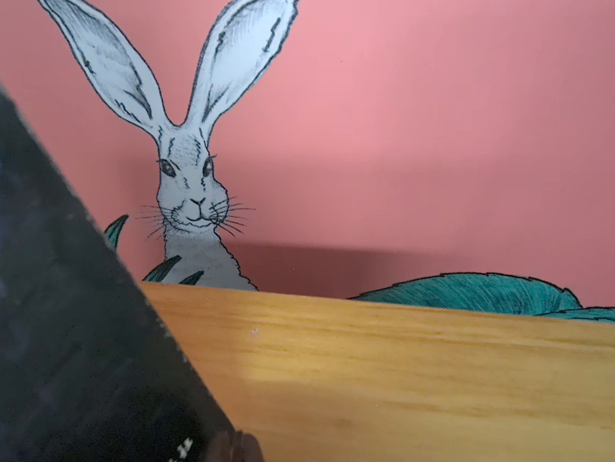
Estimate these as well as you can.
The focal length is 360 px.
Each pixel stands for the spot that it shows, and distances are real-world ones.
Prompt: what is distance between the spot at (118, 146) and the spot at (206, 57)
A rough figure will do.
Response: 10 centimeters

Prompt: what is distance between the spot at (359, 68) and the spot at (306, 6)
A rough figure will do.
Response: 5 centimeters

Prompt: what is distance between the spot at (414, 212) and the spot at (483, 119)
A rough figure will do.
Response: 8 centimeters

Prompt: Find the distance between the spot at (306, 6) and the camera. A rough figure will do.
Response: 23 centimeters

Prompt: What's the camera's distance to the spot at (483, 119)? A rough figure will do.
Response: 28 centimeters

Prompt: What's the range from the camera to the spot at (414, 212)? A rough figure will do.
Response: 33 centimeters

